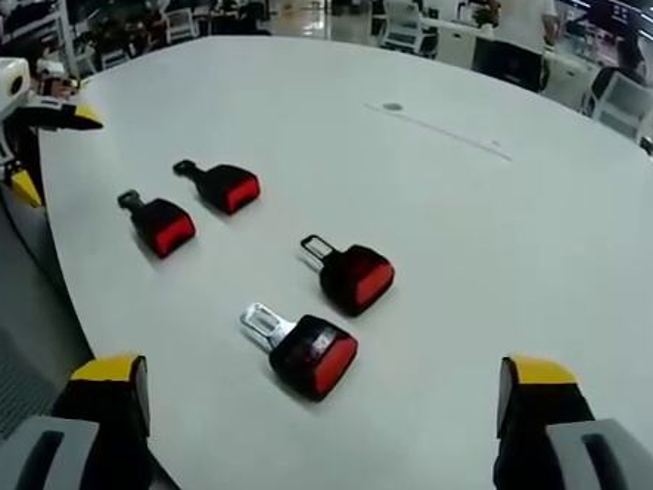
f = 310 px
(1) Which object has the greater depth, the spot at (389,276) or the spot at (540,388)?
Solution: spot at (389,276)
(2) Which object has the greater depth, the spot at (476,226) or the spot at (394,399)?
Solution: spot at (476,226)
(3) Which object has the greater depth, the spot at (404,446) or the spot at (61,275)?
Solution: spot at (61,275)
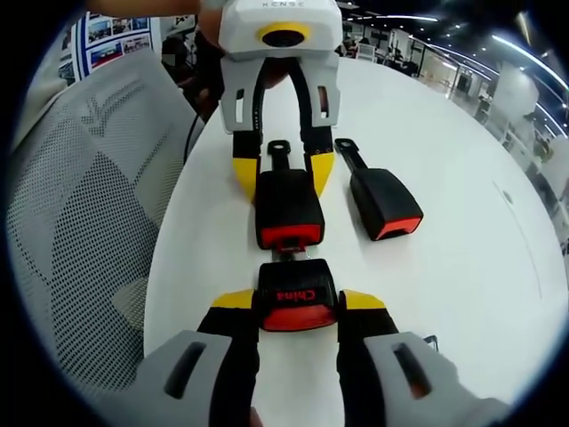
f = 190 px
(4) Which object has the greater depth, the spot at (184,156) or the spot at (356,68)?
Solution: spot at (356,68)
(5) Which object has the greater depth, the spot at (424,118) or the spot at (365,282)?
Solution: spot at (424,118)
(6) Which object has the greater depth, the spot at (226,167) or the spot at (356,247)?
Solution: spot at (226,167)
